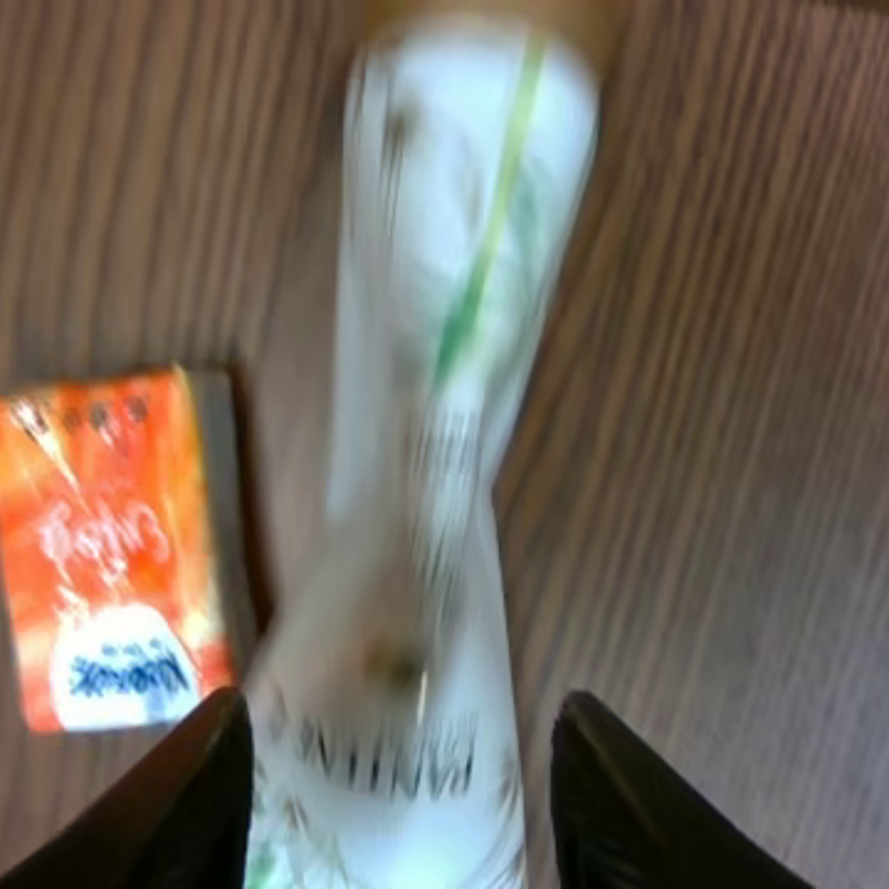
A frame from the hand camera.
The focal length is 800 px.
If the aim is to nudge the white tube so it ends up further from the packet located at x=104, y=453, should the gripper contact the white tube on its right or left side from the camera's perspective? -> Left
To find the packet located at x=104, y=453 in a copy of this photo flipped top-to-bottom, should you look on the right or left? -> Left
